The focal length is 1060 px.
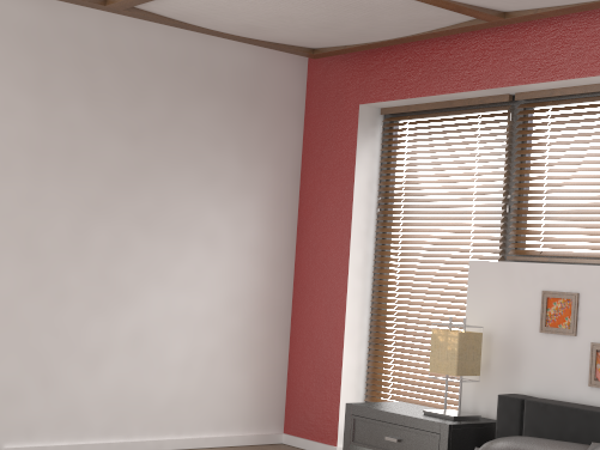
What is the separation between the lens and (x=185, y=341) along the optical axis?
6.18m

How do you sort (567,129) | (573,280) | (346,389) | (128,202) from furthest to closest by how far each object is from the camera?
(346,389) > (128,202) > (567,129) > (573,280)

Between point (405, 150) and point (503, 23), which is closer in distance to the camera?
point (503, 23)

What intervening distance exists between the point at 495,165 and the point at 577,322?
1142mm

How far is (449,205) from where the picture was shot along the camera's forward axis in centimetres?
602

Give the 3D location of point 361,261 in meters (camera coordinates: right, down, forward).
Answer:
(0.36, 0.22, 6.40)

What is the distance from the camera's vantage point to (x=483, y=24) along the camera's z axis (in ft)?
17.5

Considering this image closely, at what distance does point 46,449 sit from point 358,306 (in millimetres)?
2015

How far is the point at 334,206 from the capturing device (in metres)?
6.47

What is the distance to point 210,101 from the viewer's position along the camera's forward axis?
247 inches

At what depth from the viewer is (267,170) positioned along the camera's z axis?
6.57m

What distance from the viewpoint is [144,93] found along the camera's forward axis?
236 inches

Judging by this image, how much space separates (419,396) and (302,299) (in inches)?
39.8

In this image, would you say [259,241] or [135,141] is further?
[259,241]

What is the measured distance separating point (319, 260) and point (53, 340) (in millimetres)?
1753

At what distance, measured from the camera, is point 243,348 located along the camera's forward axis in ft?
21.2

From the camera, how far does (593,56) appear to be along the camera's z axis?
5.16 meters

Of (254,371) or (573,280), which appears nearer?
(573,280)

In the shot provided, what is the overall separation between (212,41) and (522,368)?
263cm

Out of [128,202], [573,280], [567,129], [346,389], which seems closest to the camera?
[573,280]

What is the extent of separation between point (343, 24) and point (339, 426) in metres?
2.40

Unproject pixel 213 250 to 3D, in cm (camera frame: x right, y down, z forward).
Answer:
(-51, 15, 631)

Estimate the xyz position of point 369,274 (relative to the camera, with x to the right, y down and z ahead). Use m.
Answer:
(0.42, 0.30, 6.44)
